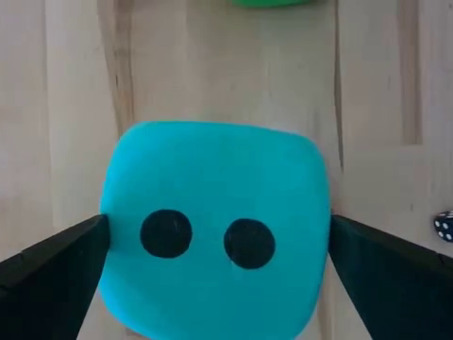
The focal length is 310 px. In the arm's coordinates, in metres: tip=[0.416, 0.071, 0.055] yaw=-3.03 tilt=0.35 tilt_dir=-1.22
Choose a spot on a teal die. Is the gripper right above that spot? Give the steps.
Teal die: pixel (216, 189)
Where the gripper would land: (219, 226)
Error right in the image ≈ -0.001 m
Error up in the image ≈ 0.013 m
Image right, in the arm's axes = (cos(yaw), sin(yaw)) = (cos(-3.03), sin(-3.03)) = (-0.994, -0.111)
Image up, in the arm's axes = (-sin(yaw), cos(yaw)) = (0.111, -0.994)
Move = error right × image right + error up × image up = -0.001 × (-0.994, -0.111) + 0.013 × (0.111, -0.994) = (0.002, -0.013) m
Goal = tip + move = (0.416, 0.071) + (0.002, -0.013) = (0.418, 0.058) m
Distance to move = √(0.002² + (-0.013)²) = 0.013 m
Lined up (within 0.02 m)? 0.013 < 0.02, so yes
